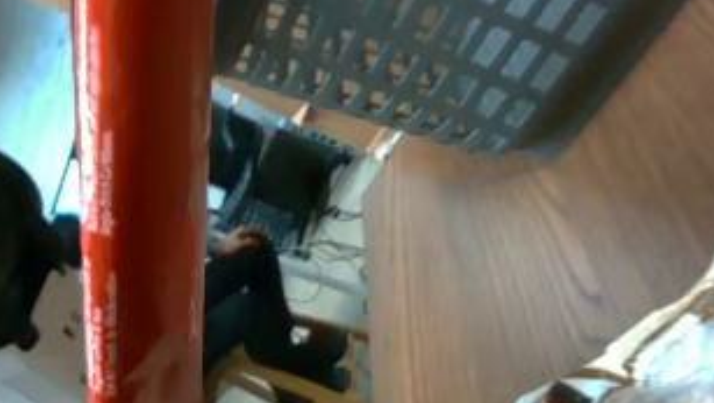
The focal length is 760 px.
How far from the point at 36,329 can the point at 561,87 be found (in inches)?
14.74

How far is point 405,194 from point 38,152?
3.409 m

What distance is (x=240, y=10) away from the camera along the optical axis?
1.513ft

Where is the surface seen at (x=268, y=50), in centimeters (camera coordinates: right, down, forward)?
(-5.8, -9.5, 48.5)

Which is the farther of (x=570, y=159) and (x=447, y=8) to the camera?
(x=570, y=159)

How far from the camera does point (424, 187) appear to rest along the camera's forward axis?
79.9 centimetres

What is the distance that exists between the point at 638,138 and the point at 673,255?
99mm

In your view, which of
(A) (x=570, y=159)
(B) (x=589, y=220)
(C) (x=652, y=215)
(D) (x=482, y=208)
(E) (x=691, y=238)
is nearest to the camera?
(E) (x=691, y=238)

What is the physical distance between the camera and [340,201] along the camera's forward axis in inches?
142.15

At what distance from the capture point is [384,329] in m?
0.741

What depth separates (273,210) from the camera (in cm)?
362.1

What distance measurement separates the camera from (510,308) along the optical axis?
21.65 inches

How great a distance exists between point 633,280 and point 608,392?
83mm

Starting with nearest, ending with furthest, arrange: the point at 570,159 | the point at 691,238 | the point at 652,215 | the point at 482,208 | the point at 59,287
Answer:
1. the point at 59,287
2. the point at 691,238
3. the point at 652,215
4. the point at 570,159
5. the point at 482,208

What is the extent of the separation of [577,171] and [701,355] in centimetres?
21.1

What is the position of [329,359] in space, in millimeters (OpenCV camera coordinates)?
(-91, 493, 2339)

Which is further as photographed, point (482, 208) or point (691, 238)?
point (482, 208)

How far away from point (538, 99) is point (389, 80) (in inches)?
4.00

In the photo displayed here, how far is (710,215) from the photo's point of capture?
417mm

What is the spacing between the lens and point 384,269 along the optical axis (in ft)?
2.641

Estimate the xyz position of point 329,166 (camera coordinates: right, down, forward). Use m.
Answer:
(-0.148, -0.165, 3.719)

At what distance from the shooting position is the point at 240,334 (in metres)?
2.080
